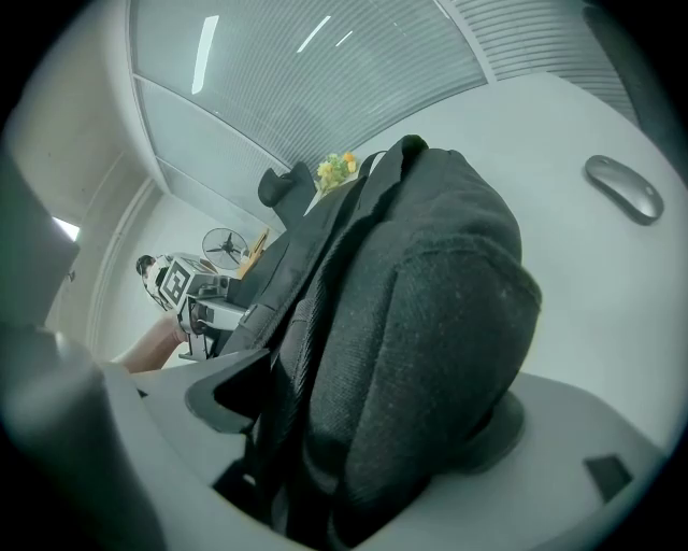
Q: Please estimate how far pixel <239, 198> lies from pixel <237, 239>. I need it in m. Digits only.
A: 1.10
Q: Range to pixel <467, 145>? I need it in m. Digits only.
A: 0.21
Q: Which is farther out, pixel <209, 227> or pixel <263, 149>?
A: pixel <209, 227>
